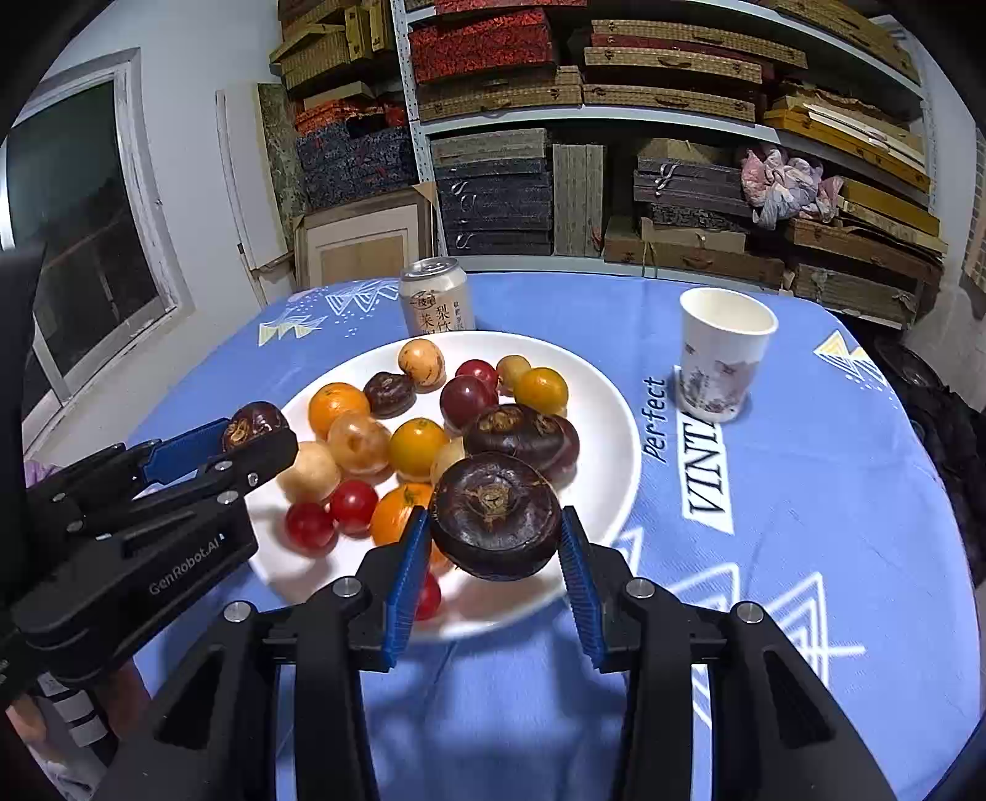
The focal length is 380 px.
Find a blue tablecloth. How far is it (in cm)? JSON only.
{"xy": [802, 469], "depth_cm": 20.4}
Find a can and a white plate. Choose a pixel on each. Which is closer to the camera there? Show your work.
Can: pixel (436, 302), depth ≈ 31.4 cm
White plate: pixel (611, 456), depth ≈ 21.6 cm
Comparison: 21.6 < 31.4
Closer: white plate
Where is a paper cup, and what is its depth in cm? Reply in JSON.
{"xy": [725, 358], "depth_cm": 21.4}
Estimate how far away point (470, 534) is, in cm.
10.7
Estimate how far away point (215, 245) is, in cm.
100.5
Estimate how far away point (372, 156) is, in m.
1.139
